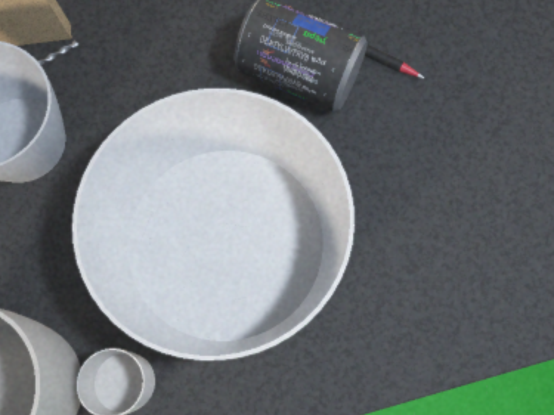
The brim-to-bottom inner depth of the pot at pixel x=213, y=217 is 0.088 m.
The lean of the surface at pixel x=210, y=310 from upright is 90°.
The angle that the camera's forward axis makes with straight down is 17°.
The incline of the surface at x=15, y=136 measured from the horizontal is 0°.
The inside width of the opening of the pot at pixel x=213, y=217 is 0.220 m.
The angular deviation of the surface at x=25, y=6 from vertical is 0°.
